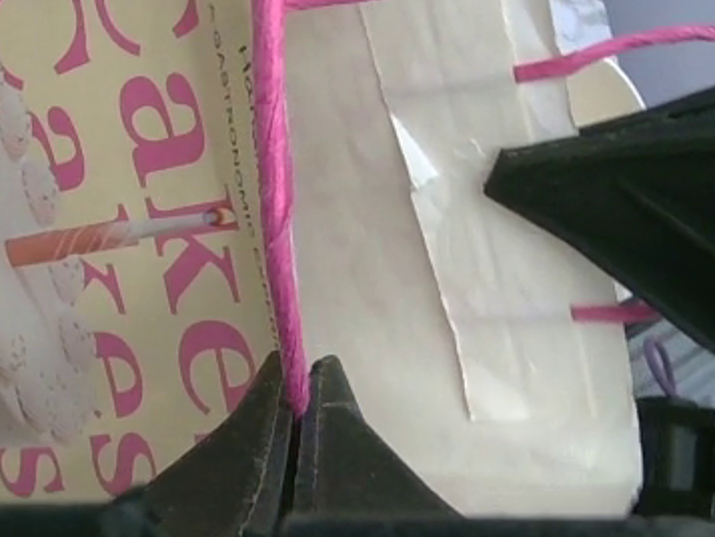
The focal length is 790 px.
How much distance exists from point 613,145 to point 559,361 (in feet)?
0.226

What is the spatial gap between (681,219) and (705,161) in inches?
0.65

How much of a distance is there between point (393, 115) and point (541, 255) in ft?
0.196

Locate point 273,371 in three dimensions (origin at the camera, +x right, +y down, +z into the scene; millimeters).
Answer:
(-14, 18, 134)

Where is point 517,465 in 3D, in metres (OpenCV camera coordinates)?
(0.047, 0.058, 0.232)

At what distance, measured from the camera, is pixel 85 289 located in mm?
194

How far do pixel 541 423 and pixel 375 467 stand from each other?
0.155m

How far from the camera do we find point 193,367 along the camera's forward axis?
0.184 metres

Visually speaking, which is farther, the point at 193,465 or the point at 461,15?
the point at 461,15

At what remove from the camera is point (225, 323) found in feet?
0.575

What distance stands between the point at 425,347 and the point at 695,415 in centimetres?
31.9

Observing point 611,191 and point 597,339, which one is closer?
point 611,191

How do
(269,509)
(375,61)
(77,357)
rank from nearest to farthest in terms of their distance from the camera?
1. (269,509)
2. (77,357)
3. (375,61)

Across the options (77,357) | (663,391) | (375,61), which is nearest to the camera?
(77,357)

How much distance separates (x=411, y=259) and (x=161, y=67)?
9.9cm

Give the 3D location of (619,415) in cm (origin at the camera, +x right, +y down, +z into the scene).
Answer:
(7.7, 4.4, 23.2)

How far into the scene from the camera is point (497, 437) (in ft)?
0.770

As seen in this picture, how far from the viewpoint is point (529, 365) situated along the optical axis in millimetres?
236

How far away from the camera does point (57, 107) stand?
0.610 feet

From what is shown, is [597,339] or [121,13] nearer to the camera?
[121,13]

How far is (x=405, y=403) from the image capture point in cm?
24.0

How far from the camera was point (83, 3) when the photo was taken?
17.5 cm

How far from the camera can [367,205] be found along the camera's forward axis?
0.235m
